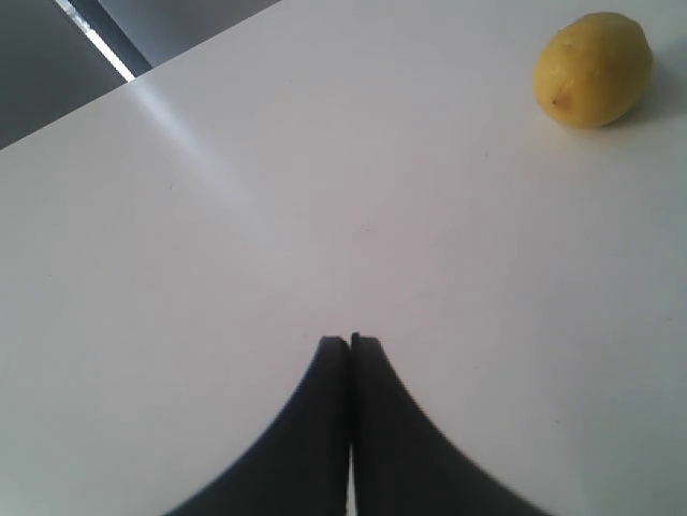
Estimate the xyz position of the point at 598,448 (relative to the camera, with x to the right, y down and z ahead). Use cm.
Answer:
(9.4, 7.9, 19.7)

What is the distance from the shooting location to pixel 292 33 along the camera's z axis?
1.986 ft

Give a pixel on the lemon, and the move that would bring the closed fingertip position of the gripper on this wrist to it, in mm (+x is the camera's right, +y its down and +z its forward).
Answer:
[593, 70], offset (124, -113, 147)

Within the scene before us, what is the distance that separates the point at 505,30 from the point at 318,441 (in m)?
0.405

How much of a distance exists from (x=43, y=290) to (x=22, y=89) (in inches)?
23.32

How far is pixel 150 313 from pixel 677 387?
31.4 cm

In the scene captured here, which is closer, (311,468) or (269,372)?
(311,468)

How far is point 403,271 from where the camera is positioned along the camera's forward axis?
296mm

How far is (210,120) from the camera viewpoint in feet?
1.795

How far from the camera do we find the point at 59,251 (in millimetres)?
501

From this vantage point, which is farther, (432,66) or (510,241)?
(432,66)

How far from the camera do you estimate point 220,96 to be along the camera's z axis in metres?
0.579

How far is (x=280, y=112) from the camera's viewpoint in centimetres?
49.0

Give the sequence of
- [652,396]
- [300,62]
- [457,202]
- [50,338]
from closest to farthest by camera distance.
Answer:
[652,396], [457,202], [50,338], [300,62]

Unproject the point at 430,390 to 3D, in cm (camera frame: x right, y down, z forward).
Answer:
(4.0, 7.1, 24.1)

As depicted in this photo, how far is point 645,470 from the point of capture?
0.186 meters

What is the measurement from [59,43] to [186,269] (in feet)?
2.180

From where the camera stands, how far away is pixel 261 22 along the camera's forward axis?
0.677m
